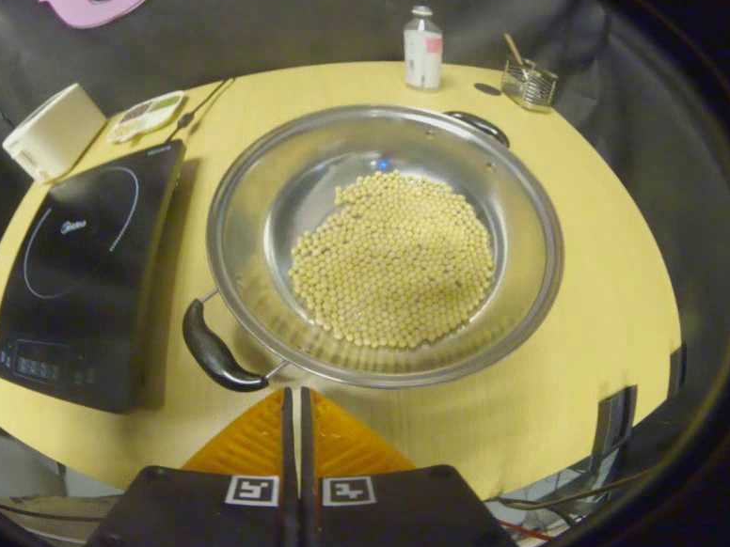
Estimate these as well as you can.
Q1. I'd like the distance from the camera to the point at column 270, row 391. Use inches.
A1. About 8.3 in.

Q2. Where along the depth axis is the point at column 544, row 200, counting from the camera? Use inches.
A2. About 8.4 in.

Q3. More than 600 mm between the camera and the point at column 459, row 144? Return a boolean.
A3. False

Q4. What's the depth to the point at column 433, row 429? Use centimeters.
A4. About 20.1 cm.

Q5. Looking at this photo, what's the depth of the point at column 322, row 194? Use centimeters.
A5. About 28.4 cm.

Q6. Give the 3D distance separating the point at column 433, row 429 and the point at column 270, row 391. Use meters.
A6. About 0.132 m.

